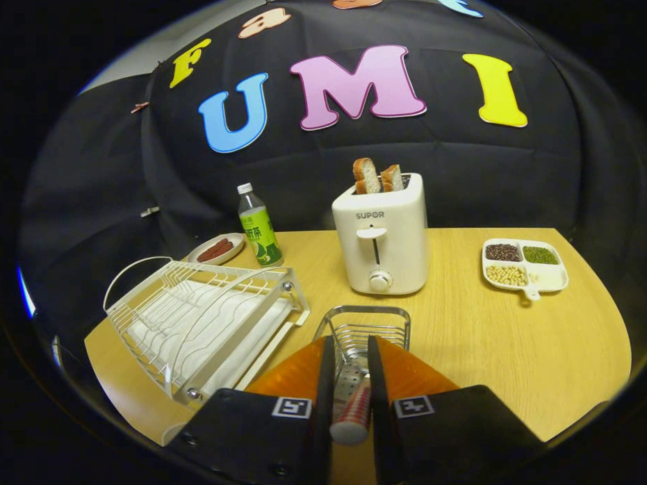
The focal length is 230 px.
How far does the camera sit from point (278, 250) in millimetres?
502

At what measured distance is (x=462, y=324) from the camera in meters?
0.223

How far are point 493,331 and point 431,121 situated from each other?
1.788 ft

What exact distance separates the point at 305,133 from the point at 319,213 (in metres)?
0.284

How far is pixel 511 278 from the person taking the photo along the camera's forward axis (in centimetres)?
24.4

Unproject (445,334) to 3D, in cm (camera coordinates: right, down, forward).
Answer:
(14.2, 12.6, 22.1)

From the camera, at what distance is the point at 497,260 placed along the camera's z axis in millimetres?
288

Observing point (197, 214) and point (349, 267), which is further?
point (197, 214)

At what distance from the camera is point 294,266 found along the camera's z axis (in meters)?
0.487

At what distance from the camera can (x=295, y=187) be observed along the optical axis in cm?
68.3

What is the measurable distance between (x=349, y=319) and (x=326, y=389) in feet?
0.751

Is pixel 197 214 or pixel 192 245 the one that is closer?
pixel 197 214

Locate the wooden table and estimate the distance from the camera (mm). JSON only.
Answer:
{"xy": [513, 339], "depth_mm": 165}

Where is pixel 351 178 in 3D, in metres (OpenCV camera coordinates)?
(0.073, -0.202, 0.604)

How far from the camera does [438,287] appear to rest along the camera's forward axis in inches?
12.12

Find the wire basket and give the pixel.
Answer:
[361,326]

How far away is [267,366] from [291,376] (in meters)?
0.198

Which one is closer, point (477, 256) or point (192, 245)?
point (477, 256)

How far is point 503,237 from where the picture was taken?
0.368 meters
